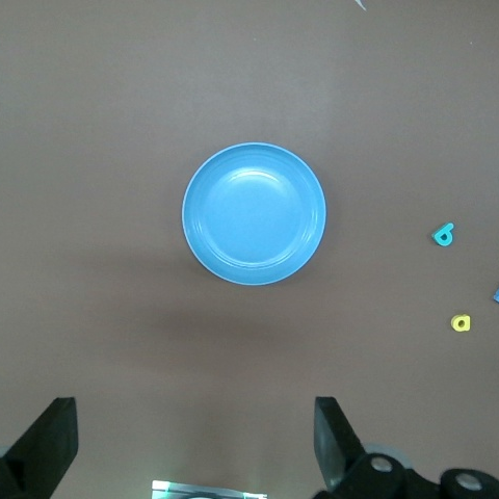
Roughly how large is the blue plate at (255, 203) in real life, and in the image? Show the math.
True span ≈ 19.5 cm
Edges: (253, 142), (253, 284)
Apparent span = 284 - 142 = 142 px
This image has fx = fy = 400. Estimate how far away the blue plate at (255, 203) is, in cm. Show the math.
Depth = focal length * true span / apparent span = 400 * 19.5 / 142 = 54.9 cm
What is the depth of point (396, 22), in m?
0.529
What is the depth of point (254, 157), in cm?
55.2
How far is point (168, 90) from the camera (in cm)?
54.7
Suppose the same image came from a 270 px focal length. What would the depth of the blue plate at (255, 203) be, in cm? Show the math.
Depth = focal length * true span / apparent span = 270 * 19.5 / 142 = 37.1 cm
